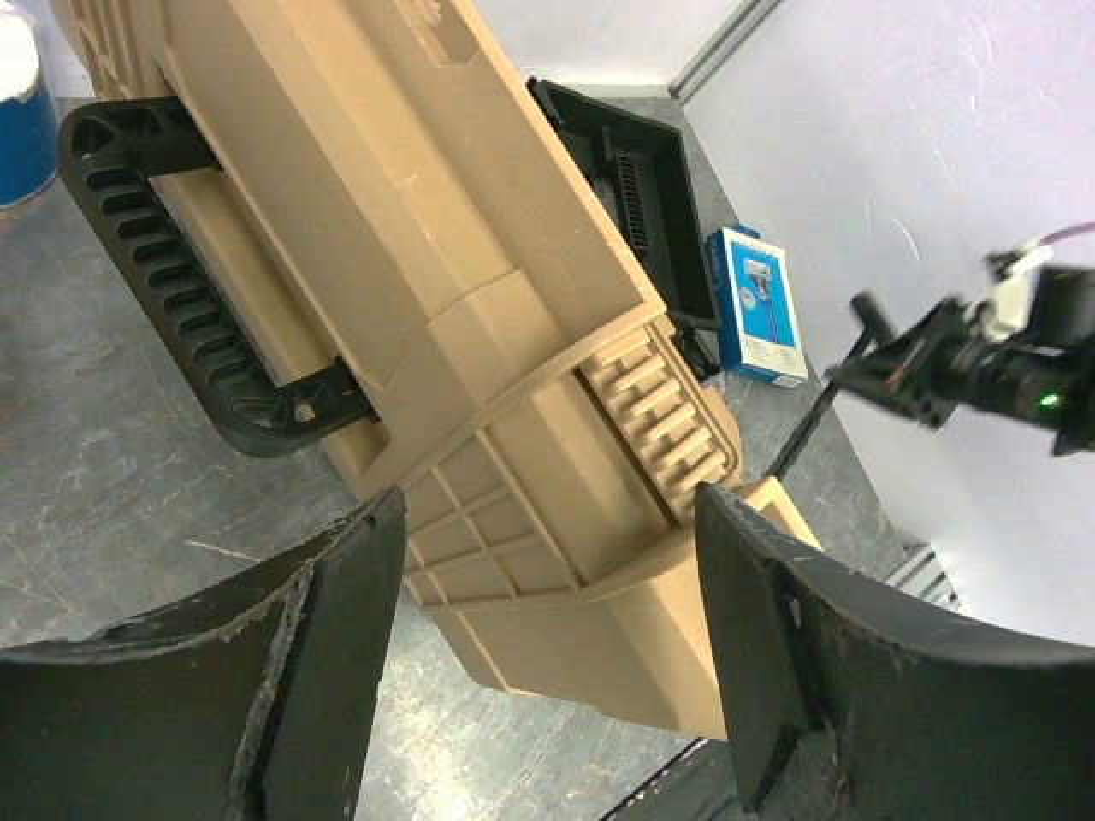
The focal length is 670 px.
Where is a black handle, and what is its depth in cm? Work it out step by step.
Pixel: (124, 144)
Endpoints: (96, 103), (309, 442)
Size in pixels = √((309 − 96)² + (442 − 103)²) = 400 px
Actual size ≈ 13.9 cm
Depth = focal length × actual size ÷ size in pixels = 670 × 13.9 ÷ 400 = 23.3 cm
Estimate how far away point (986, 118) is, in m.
0.711
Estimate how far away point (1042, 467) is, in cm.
75.9
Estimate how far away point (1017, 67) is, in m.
0.680
